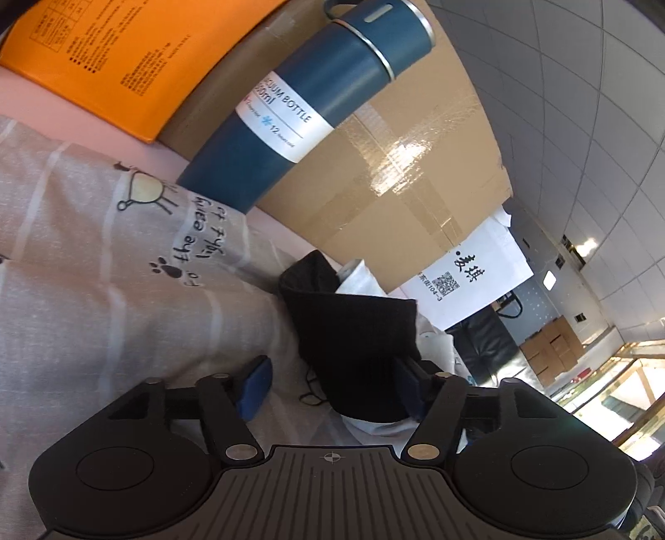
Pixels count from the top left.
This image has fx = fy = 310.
Guess how far the point at <333, 194> is from the lens.
(a) 33 centimeters
(b) 66 centimeters
Answer: (a)
What's the range from the camera to the point at <196, 330>?
(a) 3 centimeters
(b) 11 centimeters
(c) 6 centimeters
Answer: (b)
The point at <488, 228> and the point at <196, 330>: distance?
(a) 24 centimeters
(b) 53 centimeters
Answer: (b)
